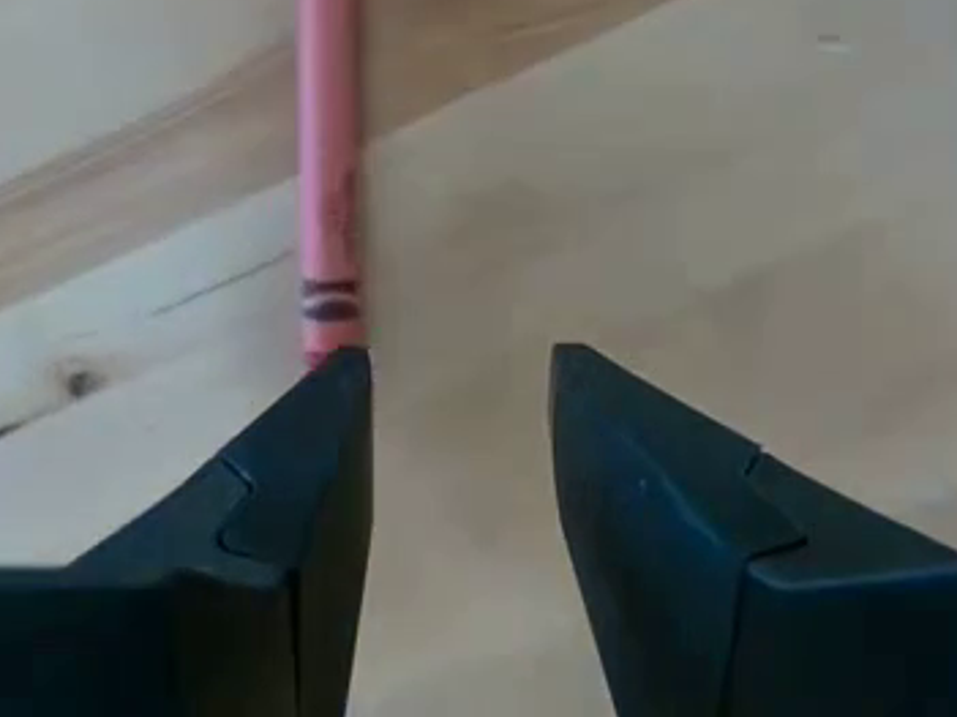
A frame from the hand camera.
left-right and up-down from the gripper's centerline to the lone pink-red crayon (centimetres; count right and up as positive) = (-2.0, 2.8)
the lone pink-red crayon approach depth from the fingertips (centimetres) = 4.2
